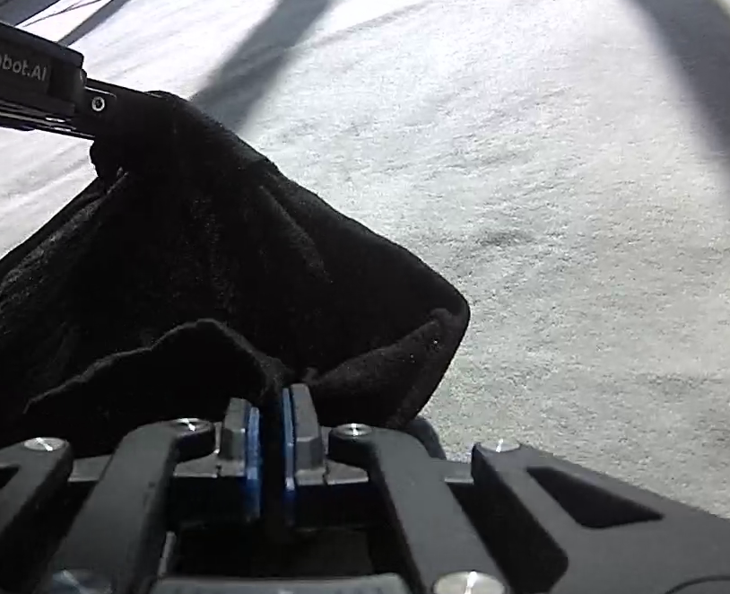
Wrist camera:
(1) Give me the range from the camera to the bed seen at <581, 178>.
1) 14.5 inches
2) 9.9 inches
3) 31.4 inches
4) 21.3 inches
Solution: 2)
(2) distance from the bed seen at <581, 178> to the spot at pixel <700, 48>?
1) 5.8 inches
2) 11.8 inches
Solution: 1)
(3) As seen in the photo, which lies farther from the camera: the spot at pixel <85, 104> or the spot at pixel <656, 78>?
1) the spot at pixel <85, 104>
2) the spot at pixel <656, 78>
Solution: 2)
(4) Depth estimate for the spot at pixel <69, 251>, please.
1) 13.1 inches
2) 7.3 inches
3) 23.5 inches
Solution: 2)
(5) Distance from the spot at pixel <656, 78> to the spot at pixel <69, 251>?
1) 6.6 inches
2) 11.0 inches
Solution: 2)
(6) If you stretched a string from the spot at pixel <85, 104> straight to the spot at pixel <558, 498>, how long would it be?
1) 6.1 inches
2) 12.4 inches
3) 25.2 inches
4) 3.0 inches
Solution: 1)
